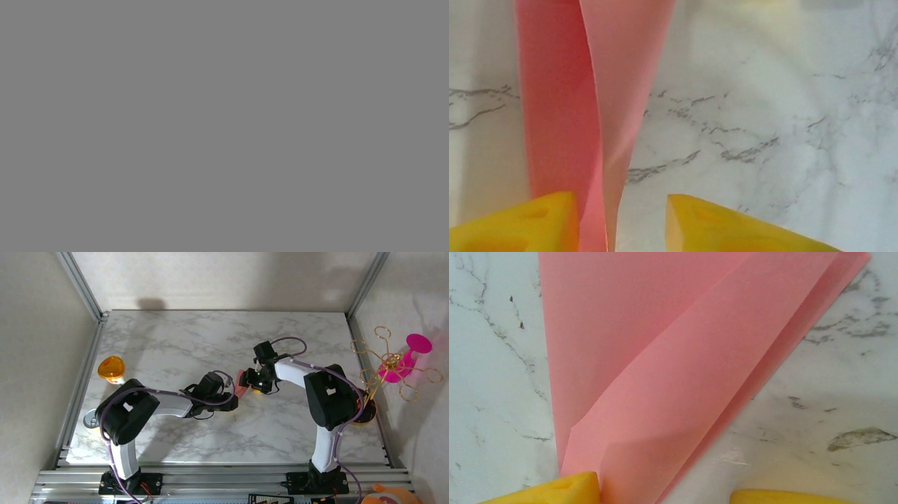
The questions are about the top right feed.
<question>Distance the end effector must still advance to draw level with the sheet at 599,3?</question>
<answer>Around 2.3 cm forward.</answer>
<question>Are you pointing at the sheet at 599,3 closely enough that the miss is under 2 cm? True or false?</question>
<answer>False.</answer>
